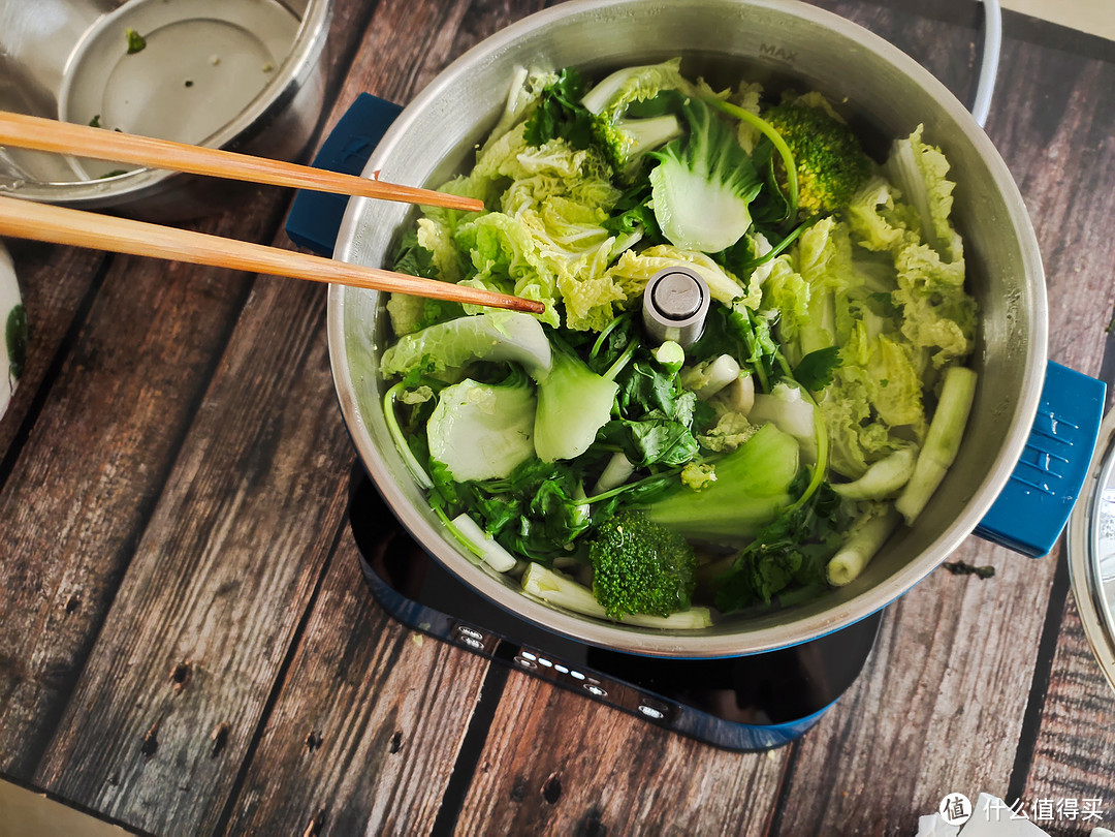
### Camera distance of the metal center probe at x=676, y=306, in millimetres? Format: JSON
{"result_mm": 380}

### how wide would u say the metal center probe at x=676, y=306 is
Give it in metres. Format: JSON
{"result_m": 0.027}

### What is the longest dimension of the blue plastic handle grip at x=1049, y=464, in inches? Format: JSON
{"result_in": 3.0}

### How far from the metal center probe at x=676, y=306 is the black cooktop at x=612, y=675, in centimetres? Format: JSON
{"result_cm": 16.9}

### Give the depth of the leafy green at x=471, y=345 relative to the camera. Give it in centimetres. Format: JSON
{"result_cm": 40.2}

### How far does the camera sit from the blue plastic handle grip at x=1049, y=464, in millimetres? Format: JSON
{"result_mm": 368}

